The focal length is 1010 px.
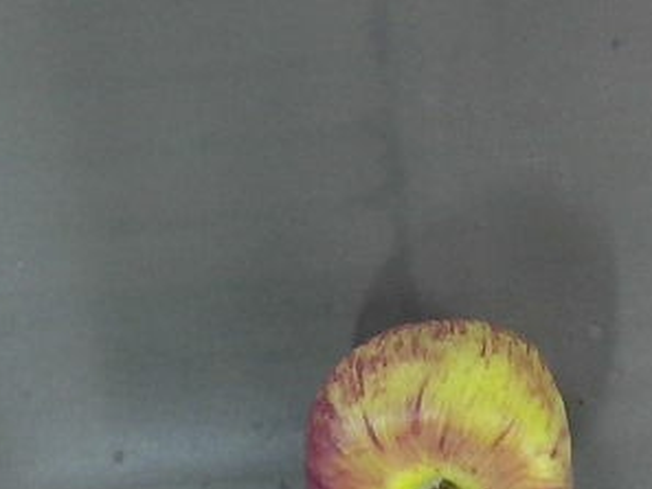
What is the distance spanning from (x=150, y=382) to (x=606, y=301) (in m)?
0.130

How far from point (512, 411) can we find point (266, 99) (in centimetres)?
11.2

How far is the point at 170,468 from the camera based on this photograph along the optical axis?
29.3cm

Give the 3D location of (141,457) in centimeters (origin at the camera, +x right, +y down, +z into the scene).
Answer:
(-5.2, 6.0, 29.4)

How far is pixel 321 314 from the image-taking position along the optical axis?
0.930 ft

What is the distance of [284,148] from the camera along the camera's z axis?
280 millimetres

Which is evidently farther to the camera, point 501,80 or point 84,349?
point 84,349

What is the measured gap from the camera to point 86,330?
291 millimetres

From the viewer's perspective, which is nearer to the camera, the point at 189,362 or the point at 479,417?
the point at 479,417

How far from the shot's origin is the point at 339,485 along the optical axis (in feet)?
0.727

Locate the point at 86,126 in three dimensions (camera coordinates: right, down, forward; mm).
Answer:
(-65, -32, 285)

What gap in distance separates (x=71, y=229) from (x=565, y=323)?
0.456 feet

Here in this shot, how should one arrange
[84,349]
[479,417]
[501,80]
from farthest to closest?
1. [84,349]
2. [501,80]
3. [479,417]

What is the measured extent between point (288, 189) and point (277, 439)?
0.071 metres

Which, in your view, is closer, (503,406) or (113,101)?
(503,406)

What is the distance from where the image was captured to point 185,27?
27.9 cm

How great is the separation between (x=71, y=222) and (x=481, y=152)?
0.114 meters

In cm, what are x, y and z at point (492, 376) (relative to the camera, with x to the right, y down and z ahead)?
(3.7, 3.0, 22.5)

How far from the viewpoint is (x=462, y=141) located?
274 millimetres

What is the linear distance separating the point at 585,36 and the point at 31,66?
14.9 cm

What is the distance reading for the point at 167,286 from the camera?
0.287 metres

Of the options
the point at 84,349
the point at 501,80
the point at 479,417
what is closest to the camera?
the point at 479,417

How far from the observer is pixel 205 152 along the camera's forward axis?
0.926 feet
